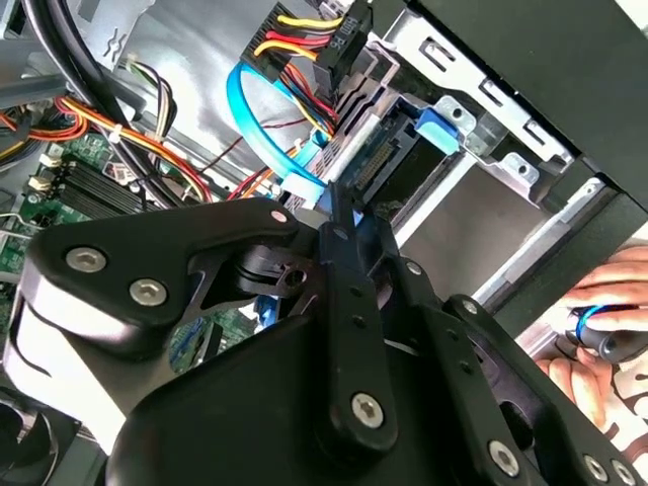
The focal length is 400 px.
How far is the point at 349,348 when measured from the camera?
0.075 meters

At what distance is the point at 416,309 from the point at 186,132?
25.4 centimetres

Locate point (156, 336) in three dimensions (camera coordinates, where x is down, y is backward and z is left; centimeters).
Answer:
(1.6, -6.8, 2.8)

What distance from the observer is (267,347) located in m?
0.077

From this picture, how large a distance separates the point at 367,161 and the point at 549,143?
0.066m

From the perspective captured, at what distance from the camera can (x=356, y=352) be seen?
2.94 inches

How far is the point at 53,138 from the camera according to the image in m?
0.247

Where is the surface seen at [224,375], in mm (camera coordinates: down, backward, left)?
(23, -67, 17)

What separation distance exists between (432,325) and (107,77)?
0.282 meters

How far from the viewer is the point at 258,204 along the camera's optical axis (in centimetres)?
11.3

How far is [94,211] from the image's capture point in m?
0.298

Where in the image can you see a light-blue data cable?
[243, 112]

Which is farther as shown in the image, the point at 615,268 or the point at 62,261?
the point at 615,268

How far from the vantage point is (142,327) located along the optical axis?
66 millimetres

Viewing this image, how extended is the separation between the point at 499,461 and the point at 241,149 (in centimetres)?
27.9

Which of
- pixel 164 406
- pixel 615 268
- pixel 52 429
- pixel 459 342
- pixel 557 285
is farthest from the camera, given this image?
pixel 615 268

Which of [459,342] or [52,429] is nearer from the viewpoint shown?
[459,342]

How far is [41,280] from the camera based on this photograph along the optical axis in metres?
0.065
